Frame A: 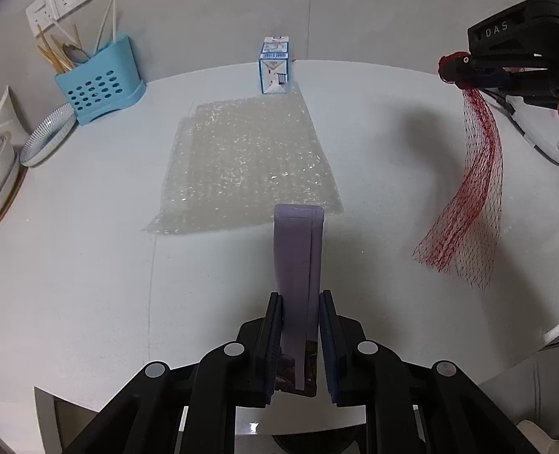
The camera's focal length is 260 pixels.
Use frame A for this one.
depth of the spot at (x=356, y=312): 8.1 inches
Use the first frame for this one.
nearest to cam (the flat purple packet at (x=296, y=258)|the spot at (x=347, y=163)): the flat purple packet at (x=296, y=258)
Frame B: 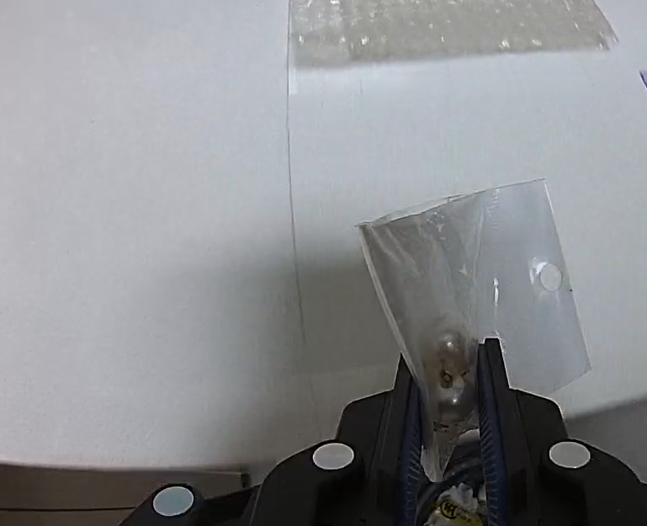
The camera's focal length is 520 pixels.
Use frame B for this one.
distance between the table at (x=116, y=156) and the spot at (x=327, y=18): 5.6 inches
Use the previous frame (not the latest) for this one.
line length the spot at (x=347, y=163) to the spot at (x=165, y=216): 8.3 inches
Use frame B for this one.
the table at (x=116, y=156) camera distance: 9.9 inches
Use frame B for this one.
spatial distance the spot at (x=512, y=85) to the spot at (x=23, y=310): 10.9 inches
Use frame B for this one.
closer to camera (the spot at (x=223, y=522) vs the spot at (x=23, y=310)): the spot at (x=223, y=522)
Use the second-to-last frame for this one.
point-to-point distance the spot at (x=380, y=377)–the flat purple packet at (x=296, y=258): 2.4 inches
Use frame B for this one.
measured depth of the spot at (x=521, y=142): 9.3 inches
